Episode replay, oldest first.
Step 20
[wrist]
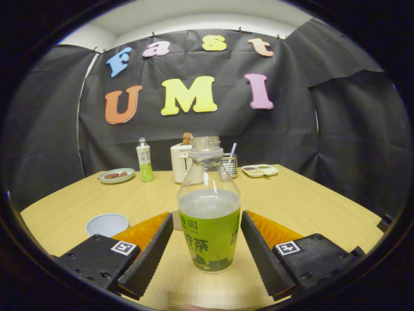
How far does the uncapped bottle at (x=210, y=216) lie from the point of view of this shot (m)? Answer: Around 0.102 m.
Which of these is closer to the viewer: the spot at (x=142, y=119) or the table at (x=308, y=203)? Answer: The table at (x=308, y=203).
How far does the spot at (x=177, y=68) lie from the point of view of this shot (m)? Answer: Around 0.765 m.
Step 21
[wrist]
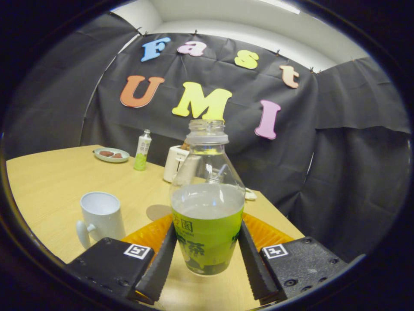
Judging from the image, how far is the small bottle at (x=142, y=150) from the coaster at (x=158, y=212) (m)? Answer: Around 0.373 m.
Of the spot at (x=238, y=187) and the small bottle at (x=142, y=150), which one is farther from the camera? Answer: The small bottle at (x=142, y=150).
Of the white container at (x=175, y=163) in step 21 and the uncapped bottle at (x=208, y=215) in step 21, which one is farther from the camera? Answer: The white container.
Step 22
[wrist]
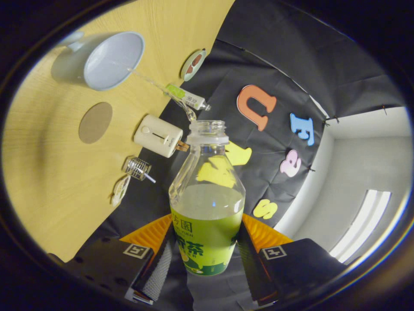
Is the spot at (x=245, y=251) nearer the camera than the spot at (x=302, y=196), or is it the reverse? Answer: The spot at (x=245, y=251).
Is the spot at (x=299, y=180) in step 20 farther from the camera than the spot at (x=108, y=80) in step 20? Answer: No.
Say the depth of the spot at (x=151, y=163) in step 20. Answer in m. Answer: Around 0.810 m.
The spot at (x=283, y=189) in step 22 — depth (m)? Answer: Around 1.011 m.
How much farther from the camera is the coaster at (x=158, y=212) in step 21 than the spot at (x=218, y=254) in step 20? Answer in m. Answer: 0.212 m.
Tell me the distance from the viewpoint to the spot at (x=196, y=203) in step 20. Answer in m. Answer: Around 0.107 m.
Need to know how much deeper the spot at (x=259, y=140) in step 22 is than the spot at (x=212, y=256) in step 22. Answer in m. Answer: Around 0.797 m.
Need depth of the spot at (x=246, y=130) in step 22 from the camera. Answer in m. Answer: Around 0.861 m.
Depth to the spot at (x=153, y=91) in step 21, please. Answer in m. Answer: Around 0.814 m.
